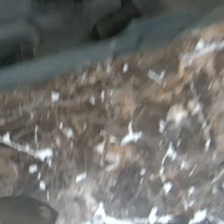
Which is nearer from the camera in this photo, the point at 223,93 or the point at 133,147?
the point at 133,147

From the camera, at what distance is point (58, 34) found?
0.19m

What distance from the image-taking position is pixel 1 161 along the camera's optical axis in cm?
16.7

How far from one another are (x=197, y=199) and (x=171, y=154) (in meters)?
0.03

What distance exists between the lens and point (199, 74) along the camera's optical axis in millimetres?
234

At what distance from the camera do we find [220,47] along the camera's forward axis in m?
0.24

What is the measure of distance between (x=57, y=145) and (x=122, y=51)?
0.214 feet

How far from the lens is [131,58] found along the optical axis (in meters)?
0.21

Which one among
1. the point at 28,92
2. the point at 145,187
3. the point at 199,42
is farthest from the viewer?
the point at 199,42

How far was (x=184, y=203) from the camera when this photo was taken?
21.4cm

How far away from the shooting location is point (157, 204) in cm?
20.6

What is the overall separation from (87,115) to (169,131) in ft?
0.18

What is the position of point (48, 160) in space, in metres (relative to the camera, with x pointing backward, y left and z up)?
(-0.180, 0.038, -0.027)

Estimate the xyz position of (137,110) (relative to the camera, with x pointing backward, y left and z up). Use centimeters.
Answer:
(-21.0, -1.3, 0.1)

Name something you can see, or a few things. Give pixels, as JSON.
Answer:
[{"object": "organizer box", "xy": [51, 61]}]

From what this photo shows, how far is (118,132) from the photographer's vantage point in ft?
0.66

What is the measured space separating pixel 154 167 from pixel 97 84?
0.196ft

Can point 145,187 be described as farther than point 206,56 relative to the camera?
No
